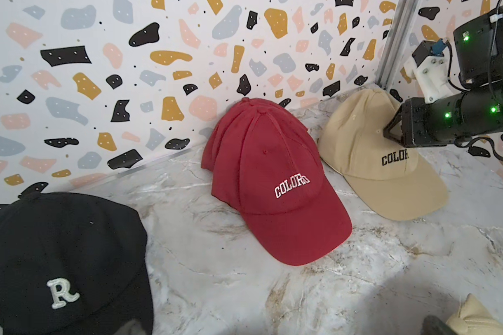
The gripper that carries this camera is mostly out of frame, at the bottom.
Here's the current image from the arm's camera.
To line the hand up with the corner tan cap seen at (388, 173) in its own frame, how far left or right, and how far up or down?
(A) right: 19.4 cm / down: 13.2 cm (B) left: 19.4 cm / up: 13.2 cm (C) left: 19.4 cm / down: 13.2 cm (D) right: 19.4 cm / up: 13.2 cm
A
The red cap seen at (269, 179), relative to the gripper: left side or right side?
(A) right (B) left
B
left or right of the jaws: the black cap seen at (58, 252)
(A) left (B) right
A
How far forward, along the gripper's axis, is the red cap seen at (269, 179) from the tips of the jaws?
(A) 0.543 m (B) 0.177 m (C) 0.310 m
C
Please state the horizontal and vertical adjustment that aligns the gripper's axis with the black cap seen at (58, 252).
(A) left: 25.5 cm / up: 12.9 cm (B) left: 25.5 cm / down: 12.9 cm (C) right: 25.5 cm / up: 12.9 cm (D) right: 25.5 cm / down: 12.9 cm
B
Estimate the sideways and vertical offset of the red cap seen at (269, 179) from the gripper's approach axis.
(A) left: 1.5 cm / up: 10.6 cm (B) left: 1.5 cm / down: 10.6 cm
B
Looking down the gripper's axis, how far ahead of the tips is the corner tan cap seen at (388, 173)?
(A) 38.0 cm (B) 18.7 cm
A
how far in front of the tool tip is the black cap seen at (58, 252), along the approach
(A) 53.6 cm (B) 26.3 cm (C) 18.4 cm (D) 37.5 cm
C
